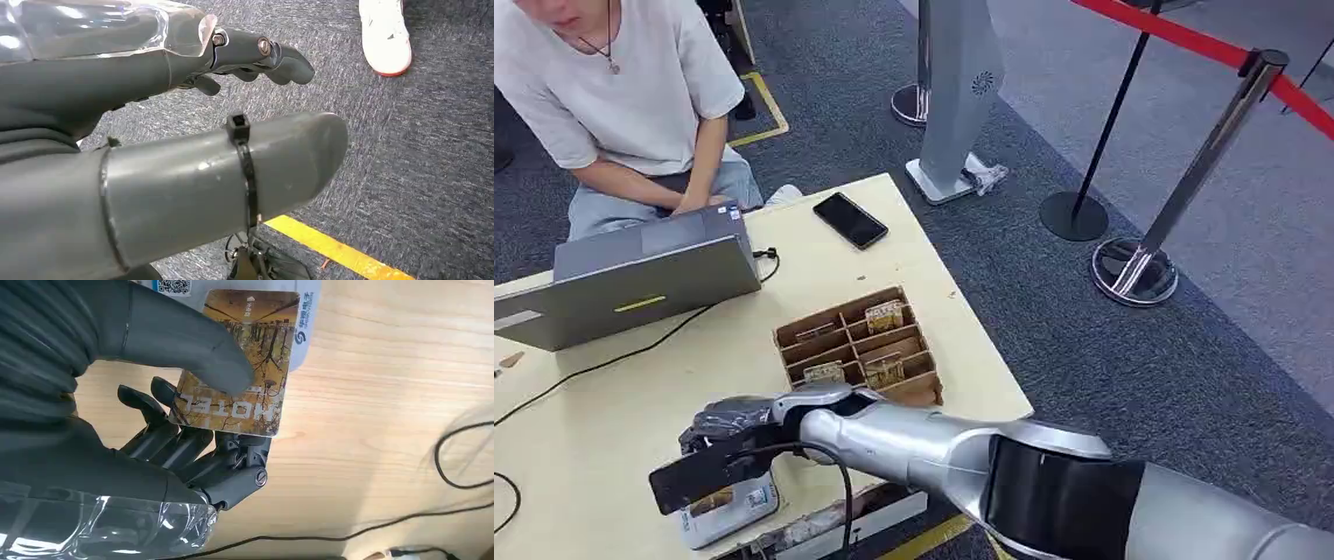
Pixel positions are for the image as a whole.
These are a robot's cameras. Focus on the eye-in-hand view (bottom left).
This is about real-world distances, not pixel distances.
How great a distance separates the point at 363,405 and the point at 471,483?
10.54 inches

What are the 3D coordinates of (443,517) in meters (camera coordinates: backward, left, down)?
(-0.428, -0.336, 0.163)

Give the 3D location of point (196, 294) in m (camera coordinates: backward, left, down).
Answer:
(-0.208, 0.042, -0.106)

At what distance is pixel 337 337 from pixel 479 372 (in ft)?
0.62

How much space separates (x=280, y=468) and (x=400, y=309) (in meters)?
0.21

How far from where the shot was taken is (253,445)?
0.13 m

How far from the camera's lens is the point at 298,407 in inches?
10.91

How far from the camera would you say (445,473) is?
0.38 metres

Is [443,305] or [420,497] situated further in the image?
[420,497]

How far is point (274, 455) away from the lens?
0.30m

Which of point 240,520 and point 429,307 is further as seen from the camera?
point 240,520

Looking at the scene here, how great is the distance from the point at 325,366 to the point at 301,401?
4.5 cm

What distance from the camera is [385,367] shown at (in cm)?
27.1

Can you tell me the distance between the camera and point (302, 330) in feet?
0.77

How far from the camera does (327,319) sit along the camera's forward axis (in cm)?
23.5

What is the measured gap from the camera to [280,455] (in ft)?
1.00
